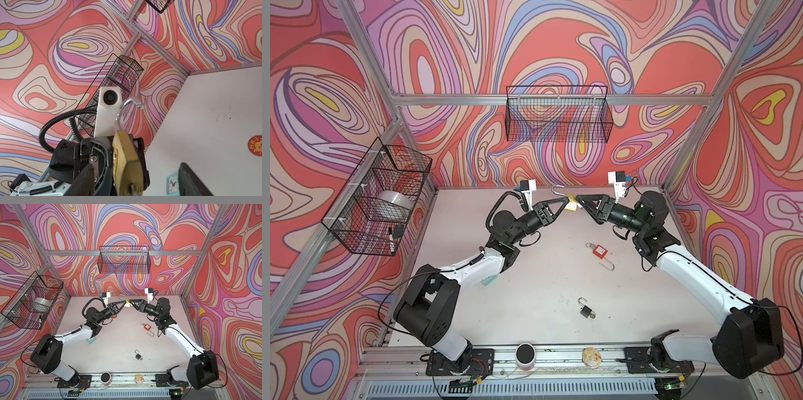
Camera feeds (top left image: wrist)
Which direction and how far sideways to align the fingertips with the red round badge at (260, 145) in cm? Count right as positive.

31

